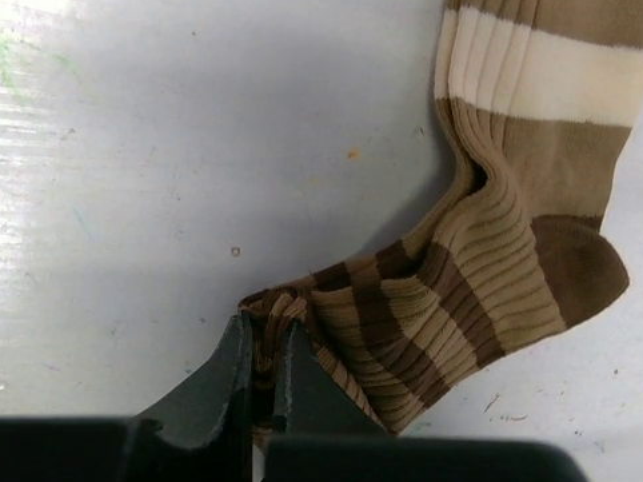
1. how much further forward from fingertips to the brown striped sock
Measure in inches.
2.7 inches.
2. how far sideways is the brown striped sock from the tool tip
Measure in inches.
3.2 inches to the right.
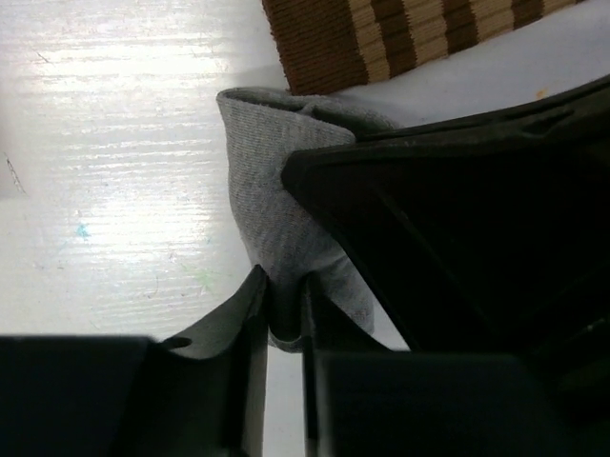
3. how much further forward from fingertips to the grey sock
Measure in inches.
0.9 inches.
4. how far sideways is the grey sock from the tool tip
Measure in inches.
0.2 inches to the left.
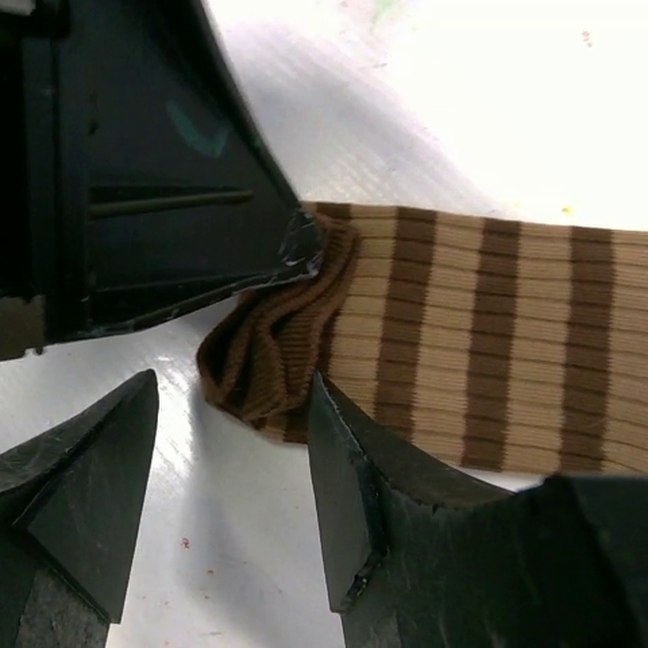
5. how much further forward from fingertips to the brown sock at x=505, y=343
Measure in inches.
0.4 inches.
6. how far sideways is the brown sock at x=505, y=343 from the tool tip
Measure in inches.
3.1 inches to the right.
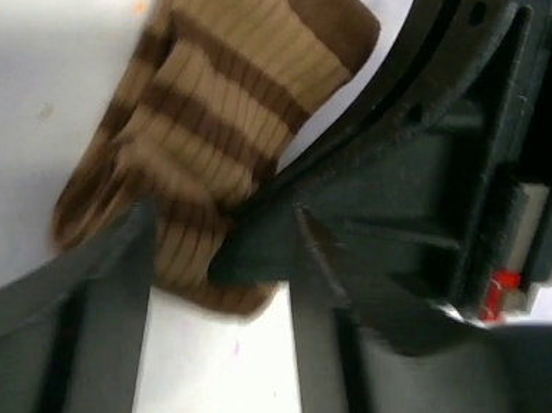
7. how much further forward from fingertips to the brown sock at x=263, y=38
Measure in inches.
2.7 inches.
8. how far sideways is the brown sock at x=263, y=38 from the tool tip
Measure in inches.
0.5 inches to the right.
